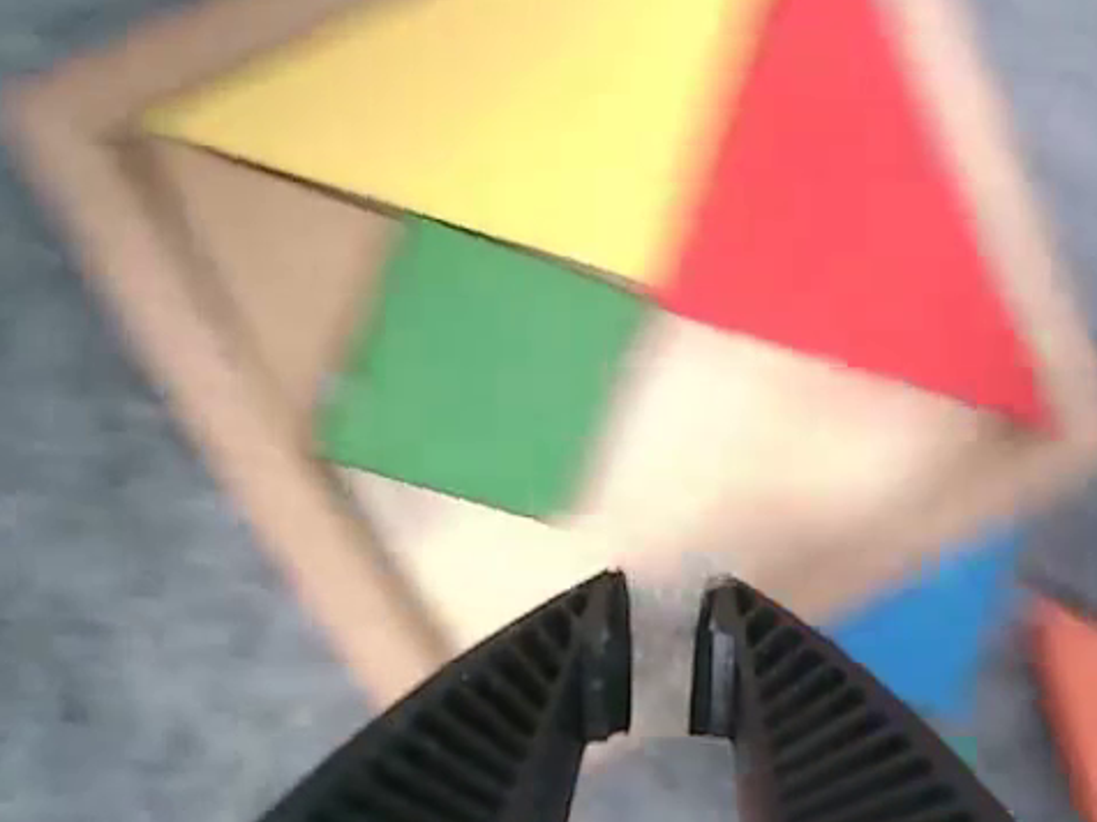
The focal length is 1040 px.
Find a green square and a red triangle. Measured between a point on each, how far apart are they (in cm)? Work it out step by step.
Green square: pixel (474, 361), depth ≈ 14.7 cm
Red triangle: pixel (853, 234), depth ≈ 15.5 cm
Difference across the image ≈ 5.8 cm
Depth difference = 15.5 - 14.7 = 0.8 cm
Straight-line distance = sqrt(difference across the image^2 + depth difference^2) = sqrt(5.8^2 + 0.8^2) = 5.9 cm
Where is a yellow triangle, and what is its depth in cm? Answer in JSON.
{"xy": [518, 93], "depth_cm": 14.2}
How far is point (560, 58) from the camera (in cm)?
14.2
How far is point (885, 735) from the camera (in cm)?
10.0
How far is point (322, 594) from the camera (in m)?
0.15
